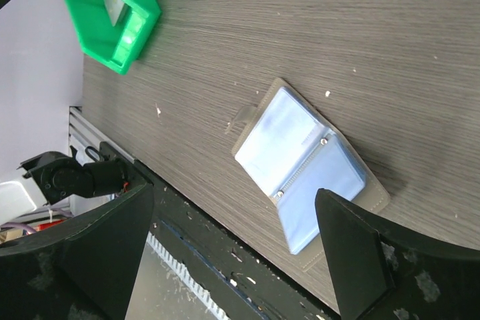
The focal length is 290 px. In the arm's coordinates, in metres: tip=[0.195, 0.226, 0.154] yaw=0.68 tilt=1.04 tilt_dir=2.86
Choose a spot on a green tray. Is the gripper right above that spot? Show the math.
Green tray: at (111, 43)
Where the gripper would land: (333, 173)
Gap right in the picture ≈ -0.373 m
Gap up in the picture ≈ 0.175 m
Picture right, in the arm's axes = (cos(yaw), sin(yaw)) = (cos(0.68), sin(0.68)) = (0.778, 0.629)
Picture up, in the arm's axes = (-sin(yaw), cos(yaw)) = (-0.629, 0.778)
Move = gap right * picture right + gap up * picture up = -0.373 * (0.778, 0.629) + 0.175 * (-0.629, 0.778) = (-0.400, -0.098) m
Goal = tip + move = (0.195, 0.226) + (-0.400, -0.098) = (-0.205, 0.128) m
Distance to move = sqrt((-0.400)^2 + (-0.098)^2) = 0.412 m
Lined up (within 0.02 m)? 0.412 >= 0.02, so no
